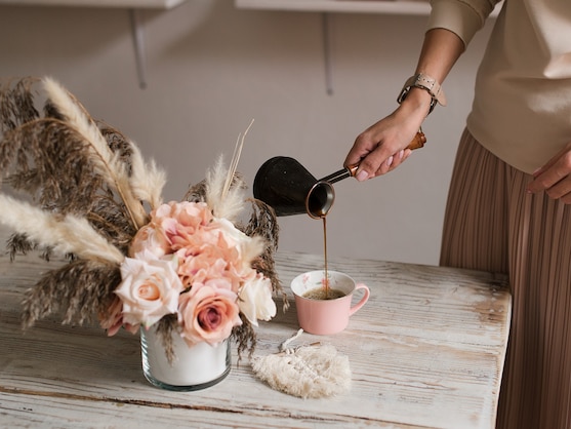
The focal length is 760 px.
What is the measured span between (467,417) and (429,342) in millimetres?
197

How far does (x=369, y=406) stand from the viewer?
1042mm

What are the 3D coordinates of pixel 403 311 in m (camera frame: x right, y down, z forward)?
(0.20, 0.17, 1.30)

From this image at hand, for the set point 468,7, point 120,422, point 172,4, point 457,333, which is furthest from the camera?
point 172,4

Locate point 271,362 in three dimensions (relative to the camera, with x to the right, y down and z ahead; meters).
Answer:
(-0.02, 0.22, 1.13)

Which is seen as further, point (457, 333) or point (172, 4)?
point (172, 4)

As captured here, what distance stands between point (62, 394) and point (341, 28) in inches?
68.5

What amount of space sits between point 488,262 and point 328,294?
39 cm

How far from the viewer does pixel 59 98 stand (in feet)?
3.22

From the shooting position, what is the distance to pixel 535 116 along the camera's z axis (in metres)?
1.30

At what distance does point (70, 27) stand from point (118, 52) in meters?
0.19

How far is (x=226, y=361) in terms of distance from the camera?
1.10 meters

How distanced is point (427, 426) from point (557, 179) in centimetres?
47

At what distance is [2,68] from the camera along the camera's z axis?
288cm

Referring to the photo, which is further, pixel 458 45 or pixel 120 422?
pixel 458 45

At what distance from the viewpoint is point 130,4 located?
2.34 m

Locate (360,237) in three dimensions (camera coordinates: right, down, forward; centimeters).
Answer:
(28, 9, 281)

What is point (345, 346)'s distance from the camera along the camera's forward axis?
120cm

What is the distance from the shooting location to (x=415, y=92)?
1404 millimetres

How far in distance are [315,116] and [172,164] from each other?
588 mm

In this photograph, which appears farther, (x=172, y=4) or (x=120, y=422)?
(x=172, y=4)

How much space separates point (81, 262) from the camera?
995 millimetres

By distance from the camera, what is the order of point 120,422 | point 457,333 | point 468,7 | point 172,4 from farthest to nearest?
point 172,4 > point 468,7 > point 457,333 > point 120,422
